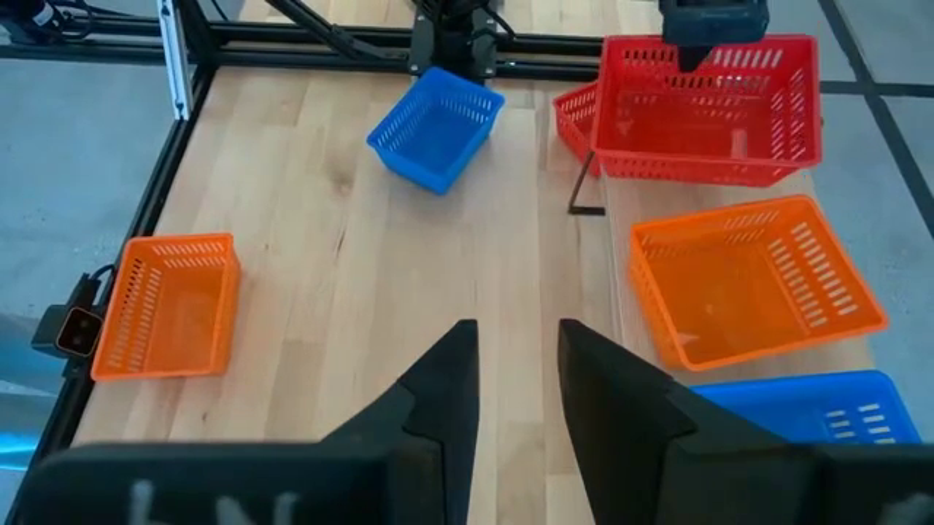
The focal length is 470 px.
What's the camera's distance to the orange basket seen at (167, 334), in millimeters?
around 513 mm

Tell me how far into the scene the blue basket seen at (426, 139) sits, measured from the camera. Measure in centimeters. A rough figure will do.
around 64 cm

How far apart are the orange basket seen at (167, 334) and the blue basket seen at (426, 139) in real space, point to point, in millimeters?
around 393 mm

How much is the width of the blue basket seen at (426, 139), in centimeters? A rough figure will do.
around 12 cm

